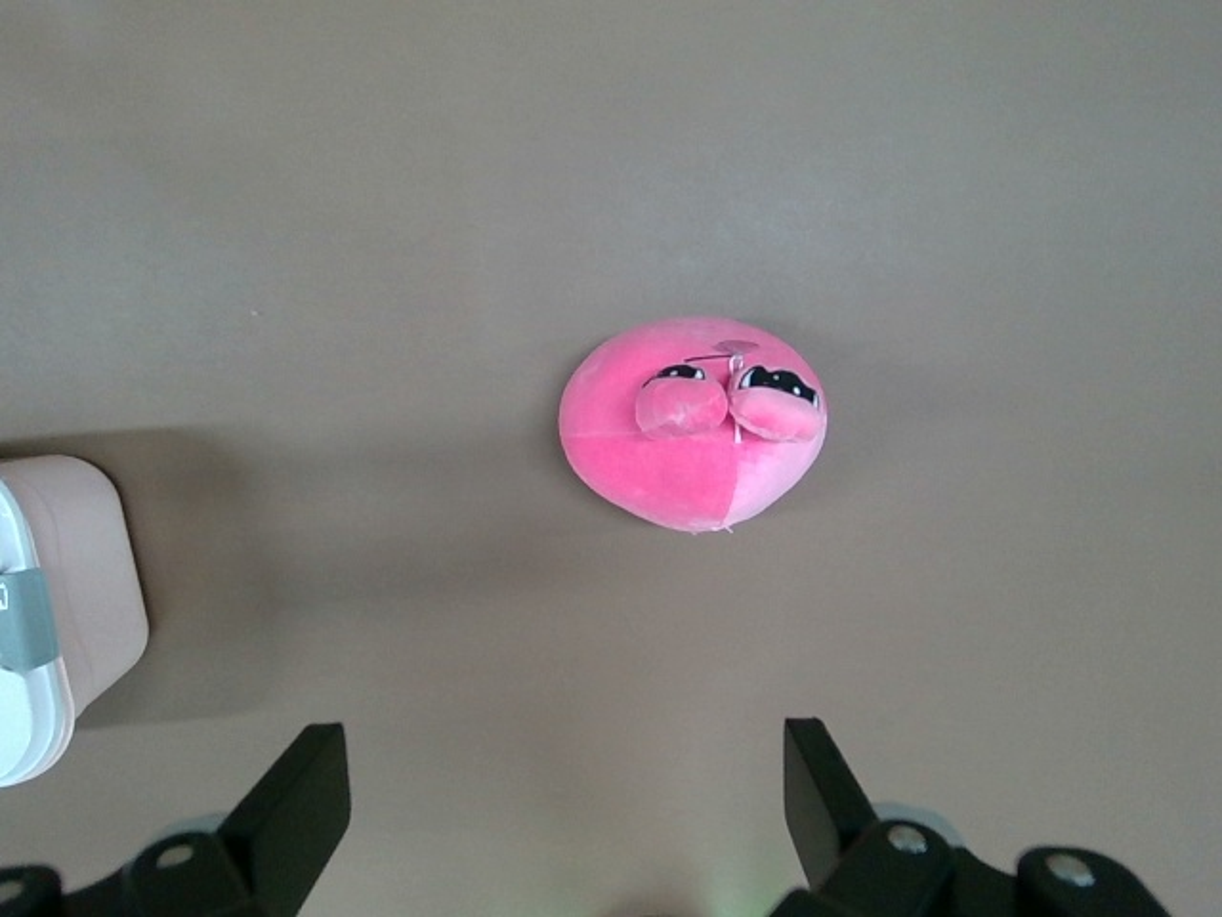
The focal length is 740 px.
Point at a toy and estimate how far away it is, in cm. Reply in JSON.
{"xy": [694, 419], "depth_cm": 40.4}
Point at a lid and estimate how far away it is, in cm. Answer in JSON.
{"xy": [35, 698], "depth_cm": 49.5}
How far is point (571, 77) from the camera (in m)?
0.552
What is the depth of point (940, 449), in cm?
60.5
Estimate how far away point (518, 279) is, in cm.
58.3
